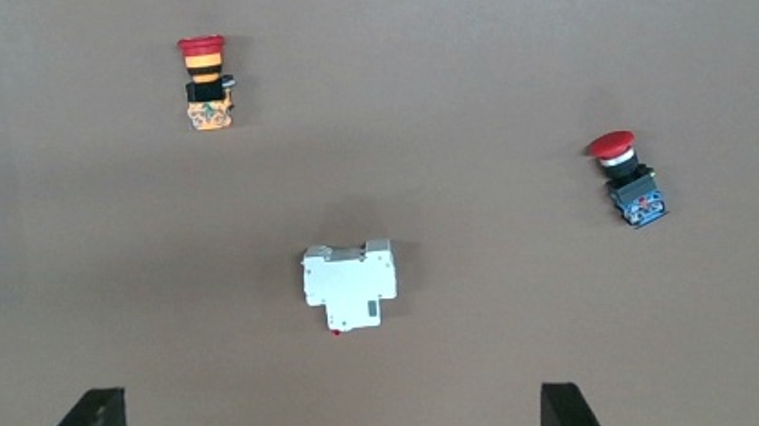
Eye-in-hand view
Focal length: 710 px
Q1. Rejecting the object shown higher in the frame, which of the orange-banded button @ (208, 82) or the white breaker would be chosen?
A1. the white breaker

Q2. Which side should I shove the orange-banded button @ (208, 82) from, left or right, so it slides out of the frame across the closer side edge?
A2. right

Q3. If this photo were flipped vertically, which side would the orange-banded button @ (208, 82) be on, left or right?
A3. left

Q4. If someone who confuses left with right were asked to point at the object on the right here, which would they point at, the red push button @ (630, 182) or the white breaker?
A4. the white breaker

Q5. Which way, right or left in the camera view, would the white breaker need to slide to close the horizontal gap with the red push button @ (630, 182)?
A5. right

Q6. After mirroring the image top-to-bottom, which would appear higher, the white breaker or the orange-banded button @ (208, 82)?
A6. the white breaker

